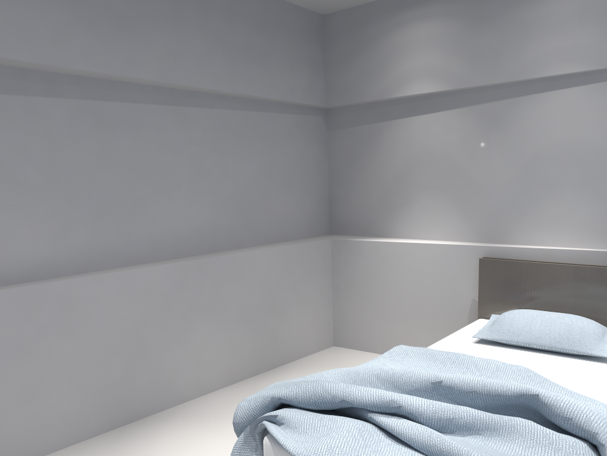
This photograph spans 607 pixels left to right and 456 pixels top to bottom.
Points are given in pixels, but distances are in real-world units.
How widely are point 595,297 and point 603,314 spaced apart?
0.35ft

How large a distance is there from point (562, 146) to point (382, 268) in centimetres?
151

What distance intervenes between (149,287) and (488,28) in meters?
2.79

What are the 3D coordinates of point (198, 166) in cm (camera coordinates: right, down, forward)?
(-71, -41, 355)

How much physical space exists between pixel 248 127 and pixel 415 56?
135cm

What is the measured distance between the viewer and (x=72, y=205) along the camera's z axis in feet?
9.53

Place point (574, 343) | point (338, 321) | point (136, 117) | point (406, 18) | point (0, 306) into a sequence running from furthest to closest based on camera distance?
point (338, 321) > point (406, 18) > point (136, 117) > point (574, 343) > point (0, 306)

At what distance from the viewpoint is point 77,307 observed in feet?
9.29

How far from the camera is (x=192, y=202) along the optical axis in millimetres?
3526

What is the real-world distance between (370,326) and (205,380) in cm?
140

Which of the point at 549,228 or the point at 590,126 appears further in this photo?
the point at 549,228

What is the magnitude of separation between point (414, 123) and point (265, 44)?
126cm

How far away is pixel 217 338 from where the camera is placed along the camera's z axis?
3.52m

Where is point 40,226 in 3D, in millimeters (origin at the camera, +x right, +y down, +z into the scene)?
(-1390, -8, 2779)

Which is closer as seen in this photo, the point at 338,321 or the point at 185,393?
the point at 185,393

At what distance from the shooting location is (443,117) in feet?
12.8

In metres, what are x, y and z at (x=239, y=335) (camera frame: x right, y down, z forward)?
(-0.44, 0.74, 3.66)

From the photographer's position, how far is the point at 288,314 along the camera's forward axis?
3996 millimetres

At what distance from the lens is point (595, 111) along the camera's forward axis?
3.24m

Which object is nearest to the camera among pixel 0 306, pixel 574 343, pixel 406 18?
pixel 0 306

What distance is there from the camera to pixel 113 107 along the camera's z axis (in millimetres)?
3070

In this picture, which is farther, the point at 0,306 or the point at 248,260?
the point at 248,260

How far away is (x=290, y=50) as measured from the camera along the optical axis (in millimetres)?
4064
